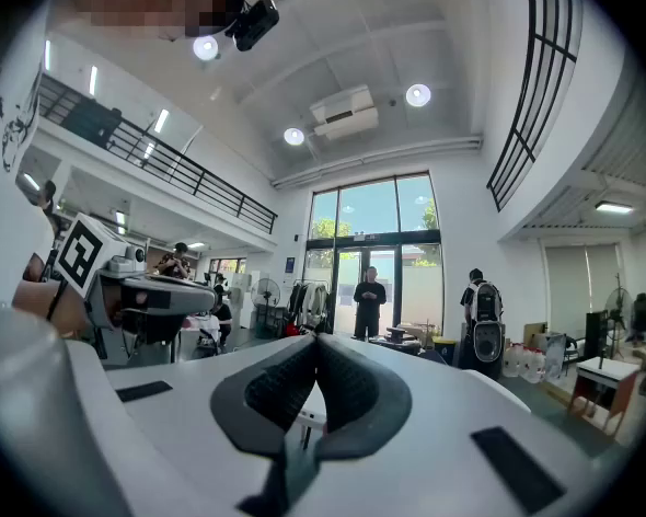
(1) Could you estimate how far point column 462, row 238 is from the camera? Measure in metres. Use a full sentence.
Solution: Along the camera's viewing axis, point column 462, row 238 is 3.7m out.
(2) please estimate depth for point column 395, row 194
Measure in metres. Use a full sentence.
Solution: Measured from the camera, point column 395, row 194 is 5.2m away.
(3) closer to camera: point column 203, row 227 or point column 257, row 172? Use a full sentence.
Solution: The nearer to the camera, of point column 203, row 227 and point column 257, row 172, is point column 203, row 227.
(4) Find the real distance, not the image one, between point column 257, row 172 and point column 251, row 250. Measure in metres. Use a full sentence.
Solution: Point column 251, row 250 lies at a distance from point column 257, row 172 of about 3.5m.
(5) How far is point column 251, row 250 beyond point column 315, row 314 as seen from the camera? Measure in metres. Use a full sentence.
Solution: The range offset of point column 251, row 250 beyond point column 315, row 314 is 2.6m.
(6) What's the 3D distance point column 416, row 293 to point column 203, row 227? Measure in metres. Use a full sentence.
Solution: In the real scene, point column 416, row 293 and point column 203, row 227 are separated by 7.0m, point to point.
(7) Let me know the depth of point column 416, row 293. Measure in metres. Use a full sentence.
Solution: Looking through the camera, point column 416, row 293 is about 4.2m away.
